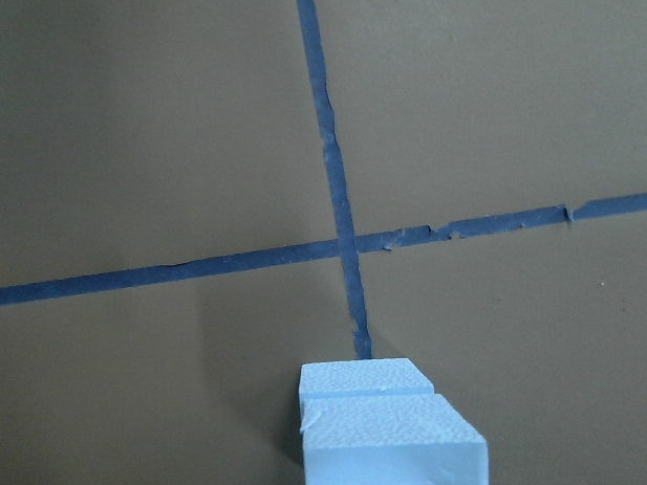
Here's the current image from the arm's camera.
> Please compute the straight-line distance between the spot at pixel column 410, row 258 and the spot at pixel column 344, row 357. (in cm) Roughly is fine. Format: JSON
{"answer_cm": 7}
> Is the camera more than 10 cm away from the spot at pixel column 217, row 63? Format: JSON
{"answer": true}
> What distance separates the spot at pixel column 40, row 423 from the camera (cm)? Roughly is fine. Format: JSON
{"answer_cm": 26}
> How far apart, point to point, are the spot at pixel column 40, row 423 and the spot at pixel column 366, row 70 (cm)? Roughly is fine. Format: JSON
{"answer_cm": 27}
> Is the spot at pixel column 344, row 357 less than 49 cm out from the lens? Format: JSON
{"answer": true}
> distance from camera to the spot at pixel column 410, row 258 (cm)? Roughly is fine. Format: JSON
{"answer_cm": 27}
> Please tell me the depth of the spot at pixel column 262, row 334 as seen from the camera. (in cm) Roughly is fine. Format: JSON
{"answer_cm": 27}
